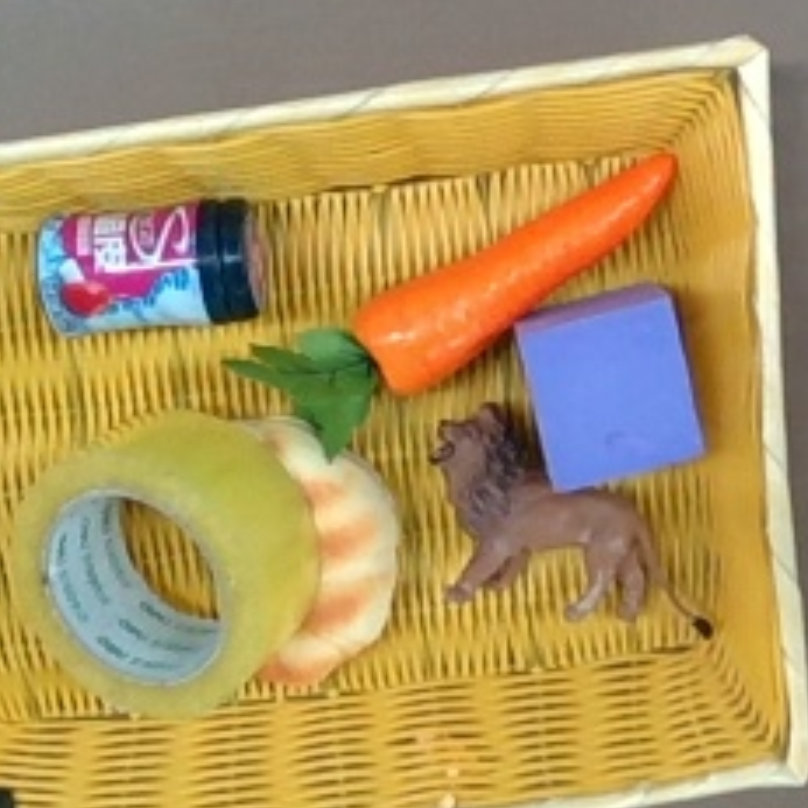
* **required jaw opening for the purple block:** 59 mm
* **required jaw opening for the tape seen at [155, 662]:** 119 mm
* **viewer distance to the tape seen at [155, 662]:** 535 mm
